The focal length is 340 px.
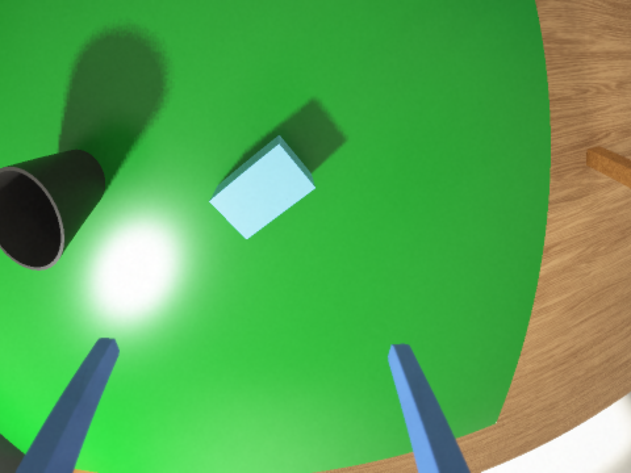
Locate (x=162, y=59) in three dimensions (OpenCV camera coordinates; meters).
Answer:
(-0.123, -0.147, 0.230)

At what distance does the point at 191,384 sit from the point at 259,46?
41.8 cm

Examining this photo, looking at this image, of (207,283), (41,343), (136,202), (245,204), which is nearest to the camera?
(245,204)

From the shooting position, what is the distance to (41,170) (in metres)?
0.18

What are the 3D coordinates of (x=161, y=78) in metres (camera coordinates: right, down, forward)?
(-0.125, -0.133, 0.237)

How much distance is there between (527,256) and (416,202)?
183 mm

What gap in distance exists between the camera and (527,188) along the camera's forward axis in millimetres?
317

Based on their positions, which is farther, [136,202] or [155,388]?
[155,388]

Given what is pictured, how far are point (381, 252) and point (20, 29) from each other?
431 millimetres

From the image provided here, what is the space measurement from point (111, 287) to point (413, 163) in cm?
34.4

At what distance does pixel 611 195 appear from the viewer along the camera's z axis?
4.758 ft

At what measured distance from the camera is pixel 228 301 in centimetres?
34.8

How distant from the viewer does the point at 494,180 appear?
31.0 centimetres

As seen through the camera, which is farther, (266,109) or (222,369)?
(222,369)

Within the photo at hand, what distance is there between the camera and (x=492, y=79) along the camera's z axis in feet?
0.86

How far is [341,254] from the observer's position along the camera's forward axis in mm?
332

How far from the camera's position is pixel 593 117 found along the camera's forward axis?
1229 millimetres

